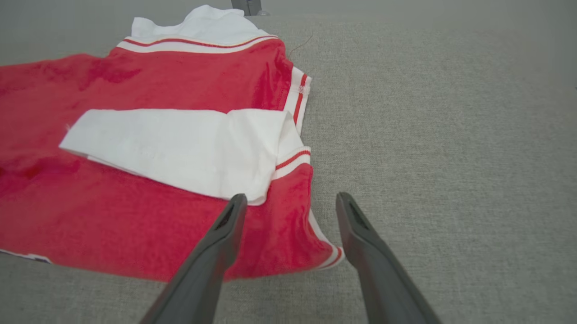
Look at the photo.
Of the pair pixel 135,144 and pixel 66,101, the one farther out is pixel 66,101.
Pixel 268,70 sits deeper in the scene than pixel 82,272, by 6.3 cm.
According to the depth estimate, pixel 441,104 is 18.2 cm from the camera.
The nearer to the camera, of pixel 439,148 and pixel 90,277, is pixel 90,277.
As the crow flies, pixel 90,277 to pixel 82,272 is 0.7 cm.
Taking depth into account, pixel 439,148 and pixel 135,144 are 20.3 cm apart.
